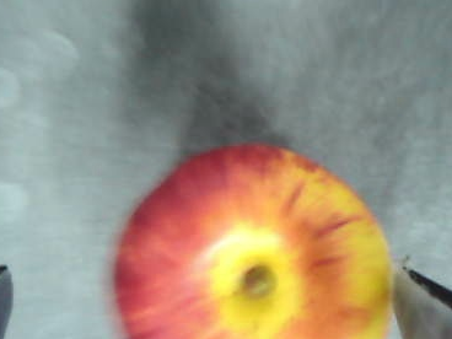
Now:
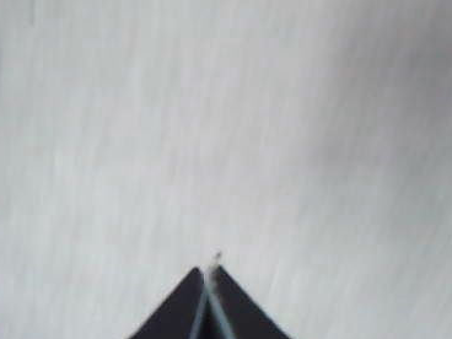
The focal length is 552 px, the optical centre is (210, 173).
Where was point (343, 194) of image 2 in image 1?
out of view
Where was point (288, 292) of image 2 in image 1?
out of view
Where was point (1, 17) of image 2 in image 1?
out of view
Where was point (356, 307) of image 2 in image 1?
out of view
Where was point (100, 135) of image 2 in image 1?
out of view
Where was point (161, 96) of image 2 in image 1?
out of view
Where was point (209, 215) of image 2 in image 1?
out of view
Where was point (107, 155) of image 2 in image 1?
out of view
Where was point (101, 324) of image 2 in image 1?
out of view
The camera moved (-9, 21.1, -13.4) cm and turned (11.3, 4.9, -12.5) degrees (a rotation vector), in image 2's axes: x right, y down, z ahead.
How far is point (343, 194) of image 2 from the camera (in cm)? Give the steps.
In image 1: out of view, so can't triangulate
Estimated depth ≈ 30.6 cm
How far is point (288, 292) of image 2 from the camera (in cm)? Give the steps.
In image 1: out of view, so can't triangulate
Estimated depth ≈ 29.9 cm
